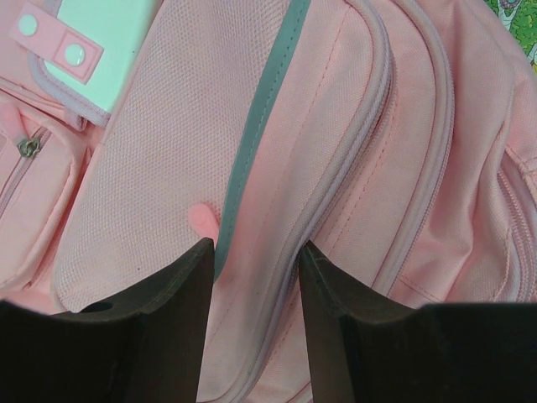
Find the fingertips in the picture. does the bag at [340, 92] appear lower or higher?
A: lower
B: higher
B
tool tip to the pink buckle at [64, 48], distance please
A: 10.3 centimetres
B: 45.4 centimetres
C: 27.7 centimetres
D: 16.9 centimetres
D
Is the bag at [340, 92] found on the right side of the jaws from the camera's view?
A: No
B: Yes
B
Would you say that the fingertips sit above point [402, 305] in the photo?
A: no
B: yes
B
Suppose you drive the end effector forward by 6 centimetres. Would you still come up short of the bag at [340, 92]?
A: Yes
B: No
B
